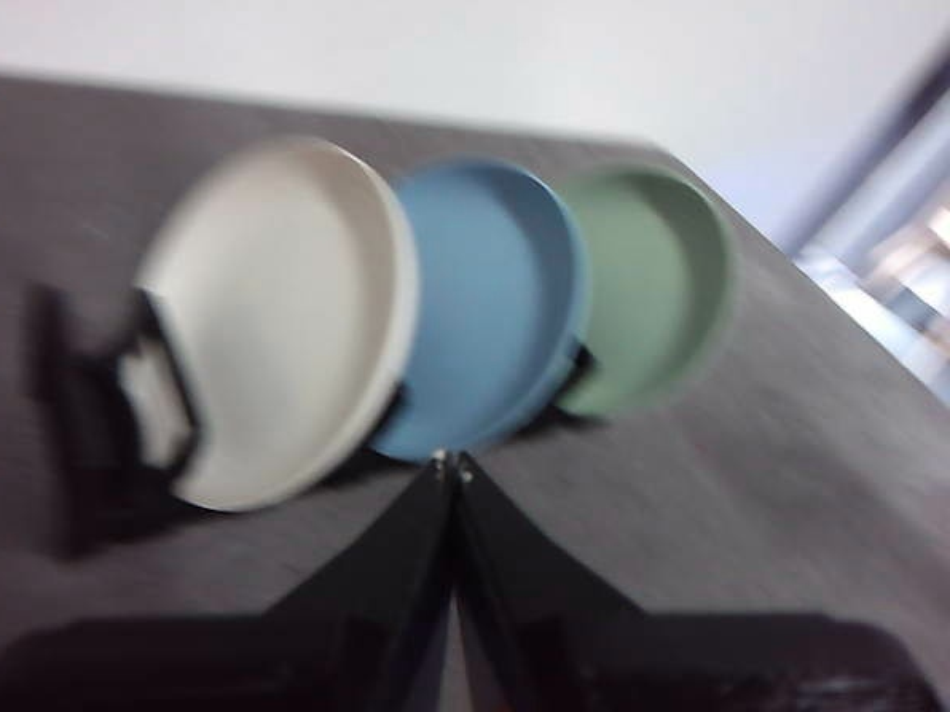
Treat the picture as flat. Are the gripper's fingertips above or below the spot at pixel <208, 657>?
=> above
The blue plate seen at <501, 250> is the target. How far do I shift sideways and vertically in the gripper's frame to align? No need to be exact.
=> 3 centimeters to the right, 4 centimeters down
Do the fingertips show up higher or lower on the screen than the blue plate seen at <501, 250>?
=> lower
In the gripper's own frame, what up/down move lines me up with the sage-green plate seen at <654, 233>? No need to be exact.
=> 5 centimeters down
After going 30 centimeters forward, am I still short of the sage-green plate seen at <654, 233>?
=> yes
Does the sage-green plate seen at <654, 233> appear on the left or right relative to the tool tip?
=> right
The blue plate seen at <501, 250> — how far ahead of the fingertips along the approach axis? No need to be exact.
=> approximately 33 centimeters
